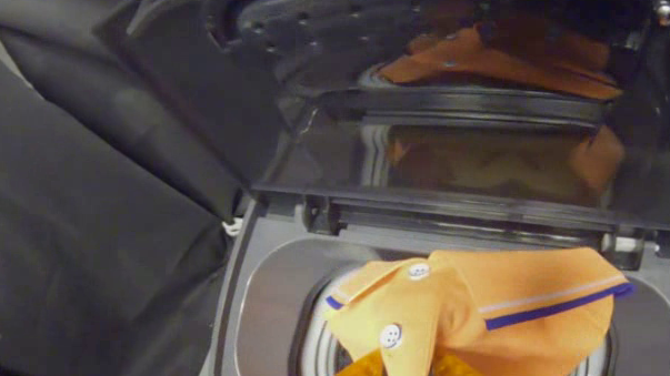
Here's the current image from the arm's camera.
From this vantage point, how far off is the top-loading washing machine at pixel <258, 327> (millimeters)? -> Approximately 291 millimeters.
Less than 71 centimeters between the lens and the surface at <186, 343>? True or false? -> False.
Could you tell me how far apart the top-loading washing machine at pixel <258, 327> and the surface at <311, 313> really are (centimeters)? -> Approximately 6.2 centimeters.
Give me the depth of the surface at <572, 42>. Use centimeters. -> Approximately 9.2 centimeters.
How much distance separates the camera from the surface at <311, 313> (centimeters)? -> Approximately 33.3 centimeters.
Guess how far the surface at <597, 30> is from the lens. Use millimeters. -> Approximately 83 millimeters.
